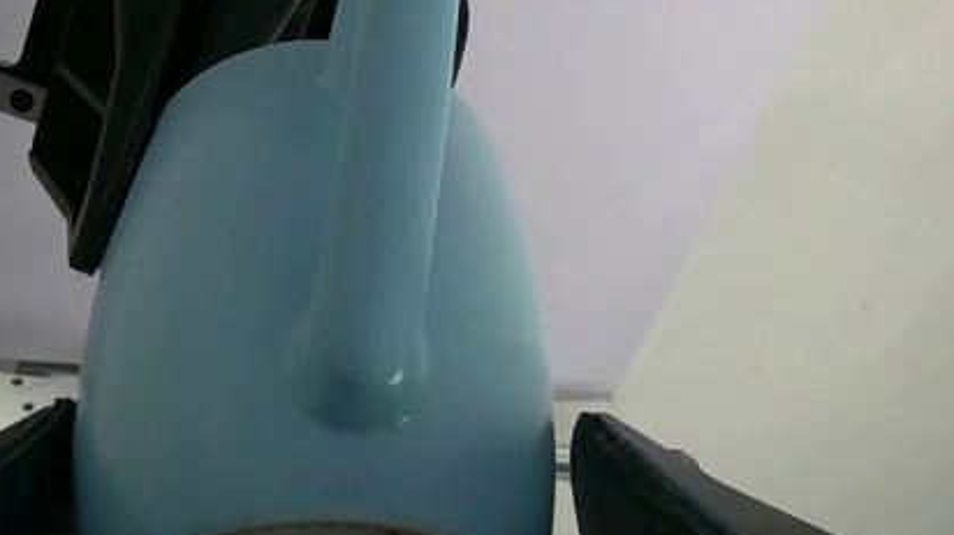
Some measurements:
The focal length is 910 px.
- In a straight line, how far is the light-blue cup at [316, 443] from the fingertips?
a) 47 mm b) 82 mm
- a)
